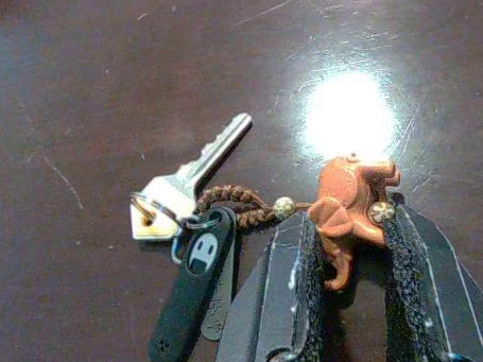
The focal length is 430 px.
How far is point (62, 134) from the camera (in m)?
0.150
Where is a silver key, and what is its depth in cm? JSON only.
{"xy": [170, 192], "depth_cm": 12.5}
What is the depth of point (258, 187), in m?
0.126
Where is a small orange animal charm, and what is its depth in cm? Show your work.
Position in the image: (351, 183)
Endpoints: (330, 289), (362, 162)
Apparent size = √((362 − 330)² + (289 − 162)²) = 131 px
True size ≈ 3.1 cm
Depth = focal length × true size ÷ apparent size = 430 × 3.1 ÷ 131 = 10.2 cm
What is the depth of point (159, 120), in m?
0.144
